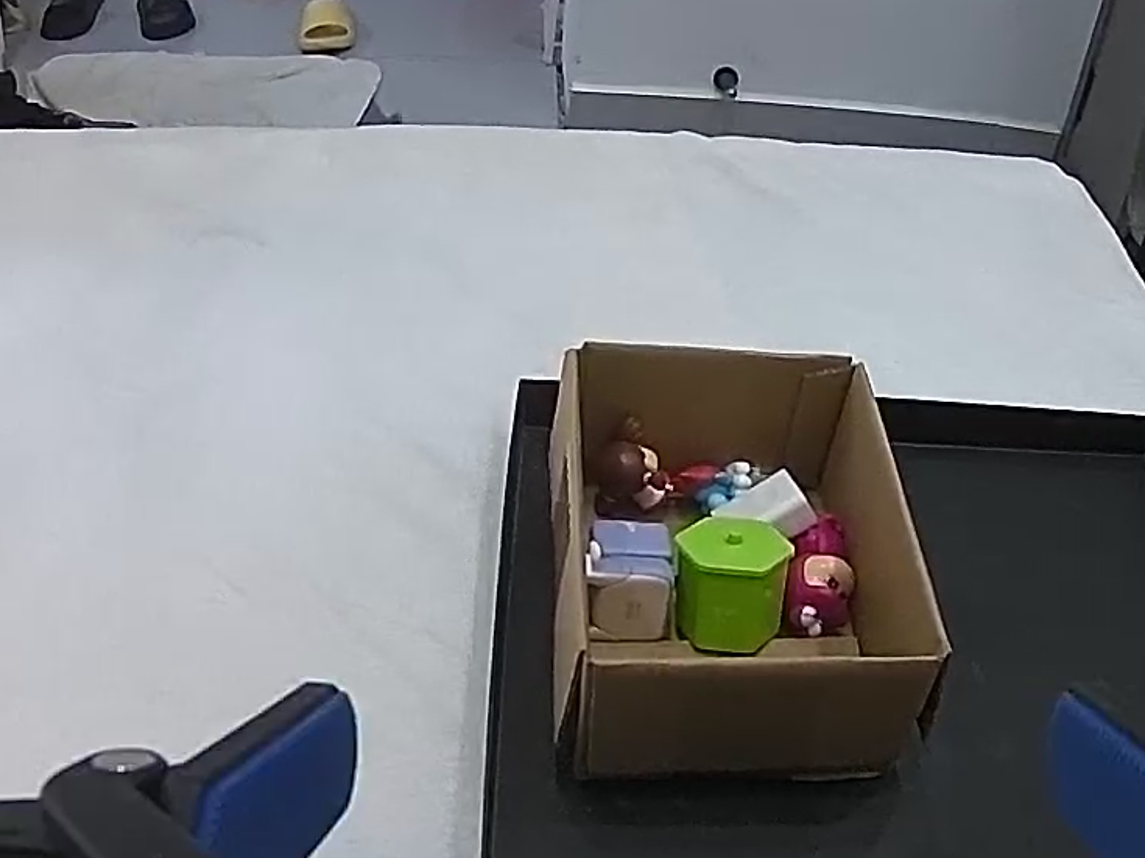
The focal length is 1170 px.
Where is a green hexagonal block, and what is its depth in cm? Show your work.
Location: (725, 576)
Edges: (676, 582), (784, 589)
Apparent size = √((784 - 676)² + (589 - 582)²) = 108 px
True size ≈ 4.8 cm
Depth = focal length × true size / apparent size = 1170 × 4.8 / 108 = 52.0 cm
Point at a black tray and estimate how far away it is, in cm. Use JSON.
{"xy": [1049, 612], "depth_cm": 60.0}
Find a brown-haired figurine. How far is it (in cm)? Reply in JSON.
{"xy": [628, 475], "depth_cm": 57.9}
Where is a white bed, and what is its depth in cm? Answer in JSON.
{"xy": [21, 394], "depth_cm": 62.3}
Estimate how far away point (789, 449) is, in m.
0.602
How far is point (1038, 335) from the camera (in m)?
0.798
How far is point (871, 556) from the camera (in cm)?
53.8
